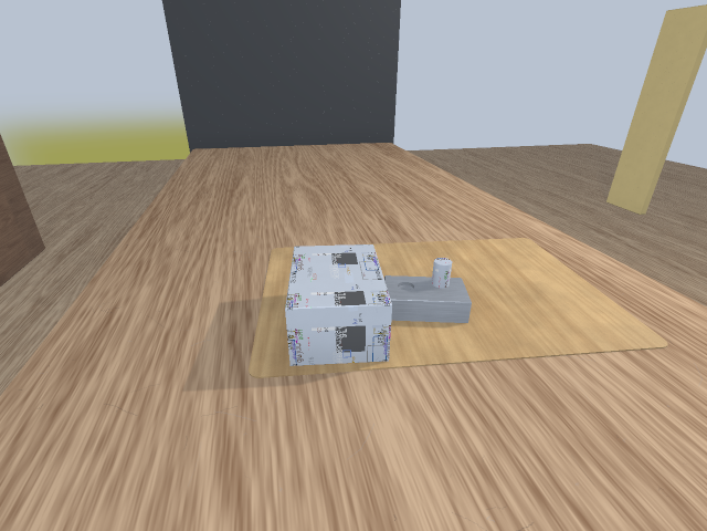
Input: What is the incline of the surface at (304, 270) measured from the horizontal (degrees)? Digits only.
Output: 0
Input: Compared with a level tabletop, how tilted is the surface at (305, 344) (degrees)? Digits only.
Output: 90
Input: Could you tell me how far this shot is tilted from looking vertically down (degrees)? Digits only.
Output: 63
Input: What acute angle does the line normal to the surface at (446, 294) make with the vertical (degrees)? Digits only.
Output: 0
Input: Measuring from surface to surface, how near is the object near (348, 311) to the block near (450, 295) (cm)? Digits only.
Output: 0.6
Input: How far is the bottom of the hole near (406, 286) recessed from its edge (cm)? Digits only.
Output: 0.4
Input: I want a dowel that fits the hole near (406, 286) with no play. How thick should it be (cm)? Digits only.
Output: 1.7
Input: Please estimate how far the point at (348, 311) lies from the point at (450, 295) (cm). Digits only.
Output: 12.5
